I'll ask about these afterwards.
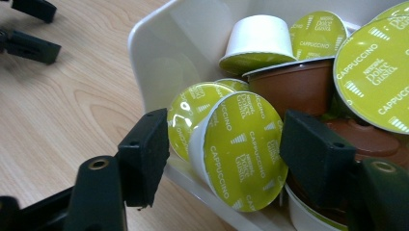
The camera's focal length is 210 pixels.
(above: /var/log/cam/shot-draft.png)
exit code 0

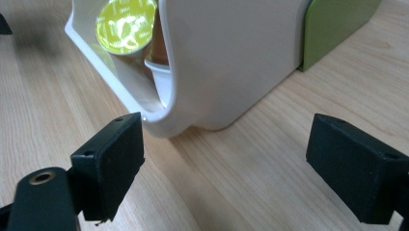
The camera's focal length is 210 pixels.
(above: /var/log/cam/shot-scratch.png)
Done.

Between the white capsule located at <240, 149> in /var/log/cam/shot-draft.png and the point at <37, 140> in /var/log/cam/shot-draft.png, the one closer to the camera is the white capsule located at <240, 149> in /var/log/cam/shot-draft.png.
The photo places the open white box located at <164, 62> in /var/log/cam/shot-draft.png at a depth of 10.8 centimetres.
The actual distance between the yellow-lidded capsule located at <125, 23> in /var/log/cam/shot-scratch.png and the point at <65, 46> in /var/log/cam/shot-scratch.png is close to 12.8 centimetres.
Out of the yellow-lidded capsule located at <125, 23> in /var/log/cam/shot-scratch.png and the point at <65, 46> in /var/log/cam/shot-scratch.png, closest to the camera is the yellow-lidded capsule located at <125, 23> in /var/log/cam/shot-scratch.png.
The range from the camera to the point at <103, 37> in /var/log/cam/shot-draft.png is 25.8 centimetres.
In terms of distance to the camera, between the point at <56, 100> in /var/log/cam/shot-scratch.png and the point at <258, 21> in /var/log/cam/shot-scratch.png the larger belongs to the point at <56, 100> in /var/log/cam/shot-scratch.png.
